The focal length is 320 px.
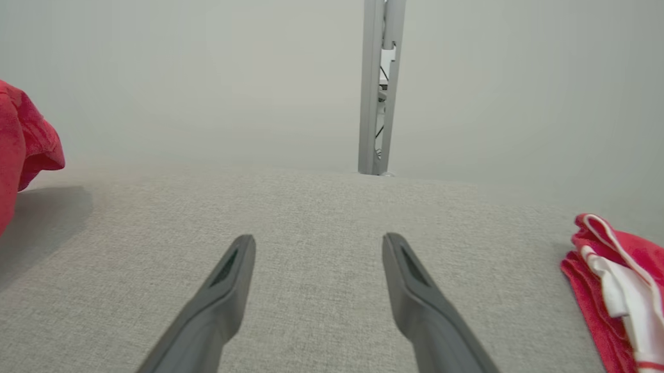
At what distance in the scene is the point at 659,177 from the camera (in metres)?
0.63

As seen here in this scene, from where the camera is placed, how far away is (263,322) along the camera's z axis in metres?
0.20

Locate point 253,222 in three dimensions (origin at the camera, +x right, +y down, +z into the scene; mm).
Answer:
(-76, 35, 303)

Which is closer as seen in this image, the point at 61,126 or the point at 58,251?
the point at 58,251

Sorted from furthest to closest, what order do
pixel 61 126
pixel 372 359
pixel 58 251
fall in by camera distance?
1. pixel 61 126
2. pixel 58 251
3. pixel 372 359

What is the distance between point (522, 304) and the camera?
0.705ft

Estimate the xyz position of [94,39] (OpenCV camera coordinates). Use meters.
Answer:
(-0.546, -0.339, 0.715)

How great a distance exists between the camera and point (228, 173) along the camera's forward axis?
0.43m

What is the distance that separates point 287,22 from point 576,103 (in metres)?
0.56

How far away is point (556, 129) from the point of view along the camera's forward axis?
2.090ft

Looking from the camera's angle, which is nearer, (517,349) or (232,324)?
(232,324)

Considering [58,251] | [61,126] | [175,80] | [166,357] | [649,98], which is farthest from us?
[61,126]

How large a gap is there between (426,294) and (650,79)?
750 millimetres

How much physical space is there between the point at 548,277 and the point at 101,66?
3.099ft

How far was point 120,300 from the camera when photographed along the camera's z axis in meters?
0.21

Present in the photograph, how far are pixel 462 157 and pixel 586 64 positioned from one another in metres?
0.25

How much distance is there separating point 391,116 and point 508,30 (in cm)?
24.5

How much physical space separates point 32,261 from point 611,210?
1.880 feet

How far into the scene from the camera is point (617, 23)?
0.55 metres

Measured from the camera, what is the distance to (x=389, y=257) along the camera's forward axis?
0.10m

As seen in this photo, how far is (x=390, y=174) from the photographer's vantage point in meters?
0.75

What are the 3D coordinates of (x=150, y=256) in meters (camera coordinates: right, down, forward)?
(-0.154, 0.059, 0.255)
